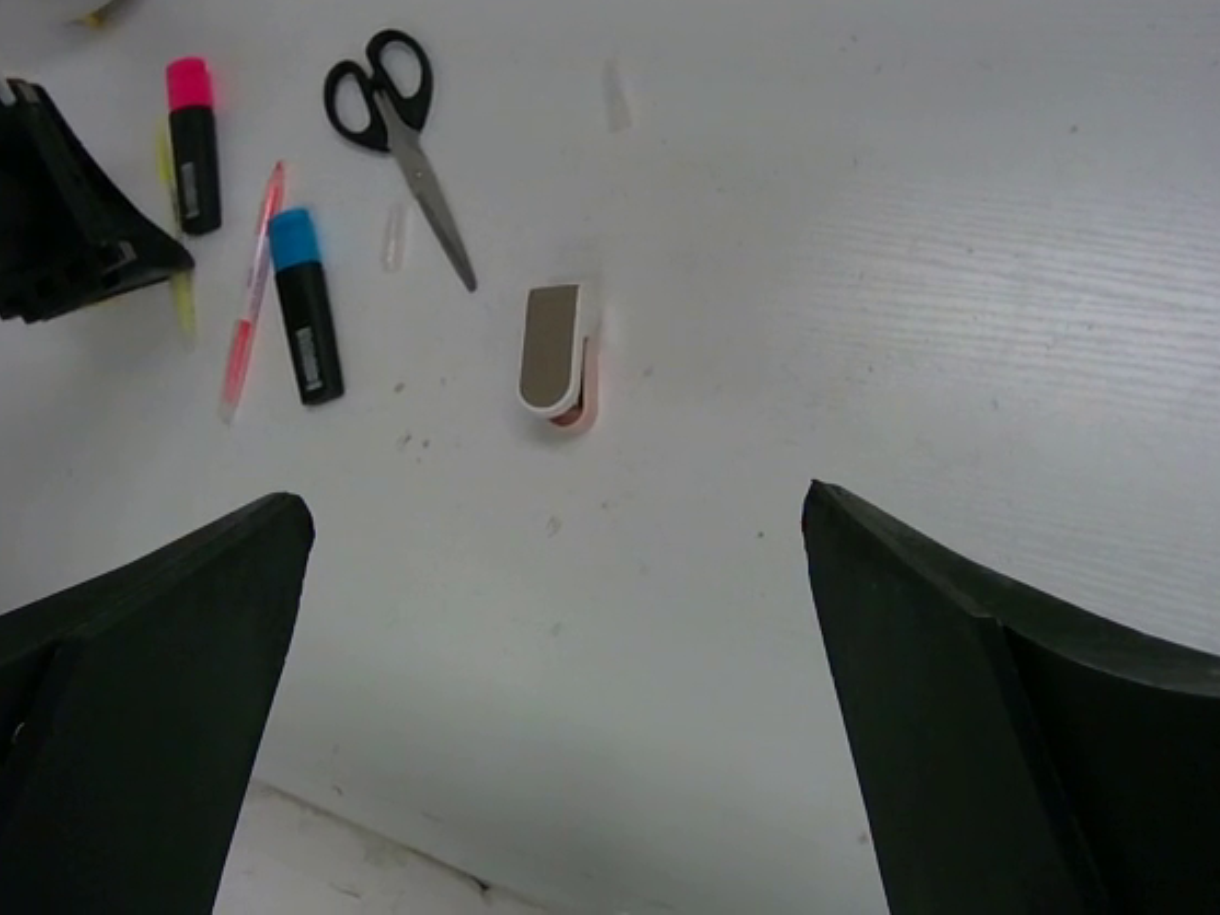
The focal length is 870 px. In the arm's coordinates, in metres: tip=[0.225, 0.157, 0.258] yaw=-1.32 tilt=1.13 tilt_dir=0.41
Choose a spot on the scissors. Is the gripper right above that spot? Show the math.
Scissors: pixel (393, 128)
Going straight down, the gripper lands at: (757, 561)
Offset right in the image ≈ -0.175 m
Offset up in the image ≈ 0.230 m
Image right, in the arm's axes = (cos(yaw), sin(yaw)) = (cos(-1.32), sin(-1.32)) = (0.248, -0.969)
Image up, in the arm's axes = (-sin(yaw), cos(yaw)) = (0.969, 0.248)
Move = offset right × image right + offset up × image up = -0.175 × (0.248, -0.969) + 0.230 × (0.969, 0.248) = (0.179, 0.227) m
Target = tip + move = (0.225, 0.157) + (0.179, 0.227) = (0.404, 0.384) m
Distance to move = √(0.179² + 0.227²) = 0.289 m
Lined up (within 0.02 m)? 0.289 ≥ 0.02, so no
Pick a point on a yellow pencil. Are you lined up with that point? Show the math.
Yellow pencil: pixel (182, 292)
Going straight down, the gripper lands at: (757, 561)
Offset right in the image ≈ -0.315 m
Offset up in the image ≈ 0.158 m
Image right, in the arm's axes = (cos(yaw), sin(yaw)) = (cos(-1.32), sin(-1.32)) = (0.248, -0.969)
Image up, in the arm's axes = (-sin(yaw), cos(yaw)) = (0.969, 0.248)
Move = offset right × image right + offset up × image up = -0.315 × (0.248, -0.969) + 0.158 × (0.969, 0.248) = (0.075, 0.344) m
Target = tip + move = (0.225, 0.157) + (0.075, 0.344) = (0.300, 0.501) m
Distance to move = √(0.075² + 0.344²) = 0.352 m
Lined up (within 0.02 m)? 0.352 ≥ 0.02, so no
